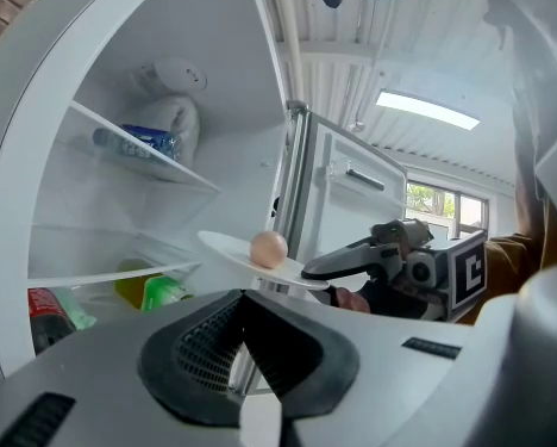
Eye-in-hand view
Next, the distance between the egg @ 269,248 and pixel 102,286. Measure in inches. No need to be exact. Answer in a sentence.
The estimated distance from pixel 102,286 to the egg @ 269,248 is 21 in.
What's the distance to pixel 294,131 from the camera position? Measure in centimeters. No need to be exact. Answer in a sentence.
Along the camera's viewing axis, pixel 294,131 is 45 cm out.
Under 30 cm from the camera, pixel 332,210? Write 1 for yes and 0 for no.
0
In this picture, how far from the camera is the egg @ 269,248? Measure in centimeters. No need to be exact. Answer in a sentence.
The camera sees the egg @ 269,248 at a depth of 18 cm.
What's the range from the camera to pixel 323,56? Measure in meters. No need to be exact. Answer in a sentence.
Looking through the camera, pixel 323,56 is about 1.30 m away.
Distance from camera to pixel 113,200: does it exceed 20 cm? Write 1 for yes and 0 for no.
1
